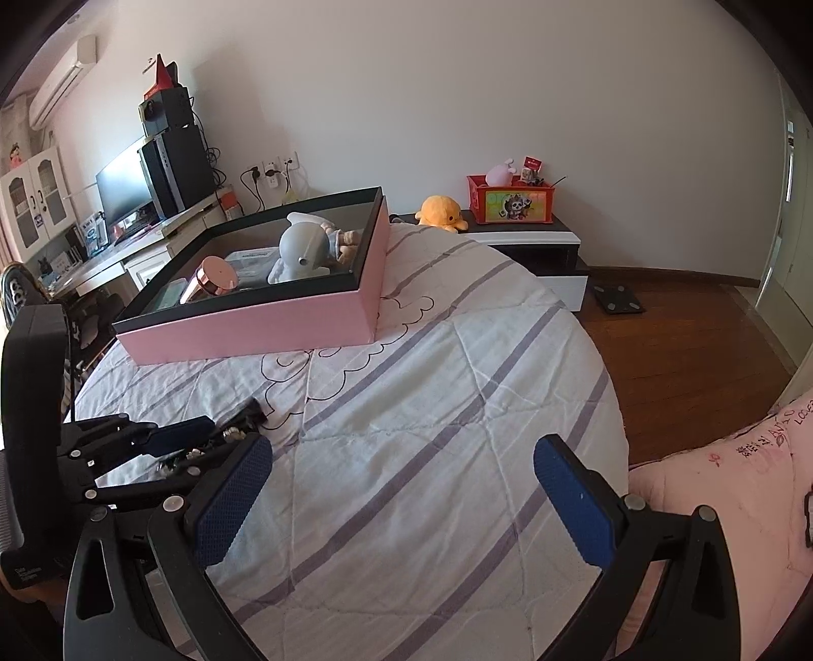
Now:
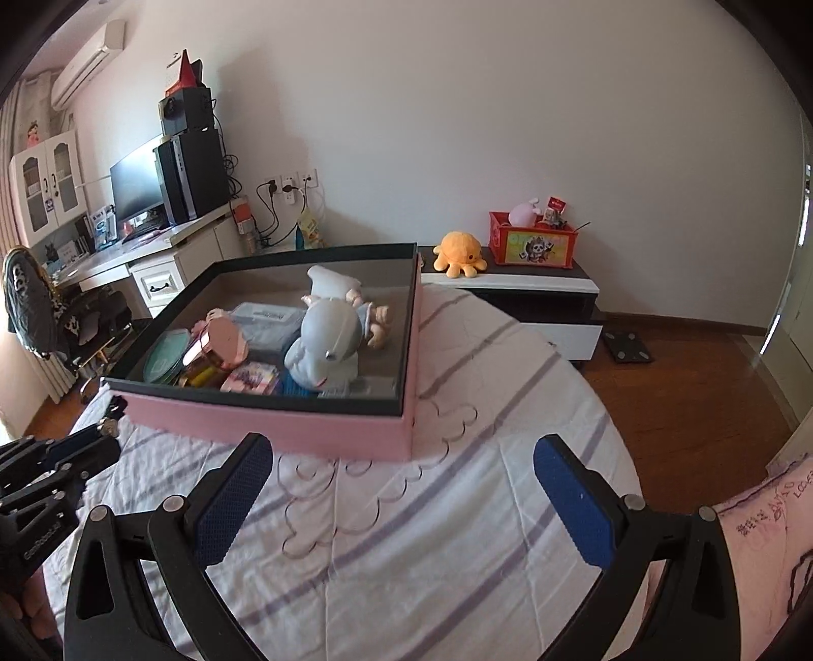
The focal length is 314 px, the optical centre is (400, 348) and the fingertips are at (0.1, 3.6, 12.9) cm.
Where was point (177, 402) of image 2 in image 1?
[177, 322]
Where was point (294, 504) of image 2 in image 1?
[273, 386]
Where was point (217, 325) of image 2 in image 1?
[210, 262]
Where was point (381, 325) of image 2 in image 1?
[349, 245]
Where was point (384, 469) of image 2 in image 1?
[352, 349]
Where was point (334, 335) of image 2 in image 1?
[305, 243]
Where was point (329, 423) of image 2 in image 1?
[300, 306]
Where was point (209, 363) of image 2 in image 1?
[205, 293]
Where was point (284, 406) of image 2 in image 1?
[263, 297]
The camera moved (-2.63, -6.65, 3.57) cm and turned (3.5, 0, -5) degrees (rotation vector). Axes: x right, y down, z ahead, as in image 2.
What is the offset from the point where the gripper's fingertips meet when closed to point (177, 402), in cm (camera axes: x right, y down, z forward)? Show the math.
Match in image 1: (177, 322)
Lens distortion: too large to triangulate
Depth ≈ 18.5 cm
Right of the camera ≈ -16.4 cm
Down from the camera ≈ 4.0 cm
From the fingertips = (right, down, depth) - fingertips = (-16.4, 4.0, 18.5) - (0.1, 3.6, 12.9) = (-16.5, 0.4, 5.6) cm
Between the fingers? no
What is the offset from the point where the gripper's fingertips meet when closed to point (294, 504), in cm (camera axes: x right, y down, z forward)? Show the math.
Match in image 1: (273, 386)
Lens distortion: too large to triangulate
Depth ≈ 17.3 cm
Right of the camera ≈ -6.7 cm
Down from the camera ≈ 9.9 cm
From the fingertips = (right, down, depth) - fingertips = (-6.7, 9.9, 17.3) - (0.1, 3.6, 12.9) = (-6.8, 6.3, 4.4) cm
Between the fingers? no
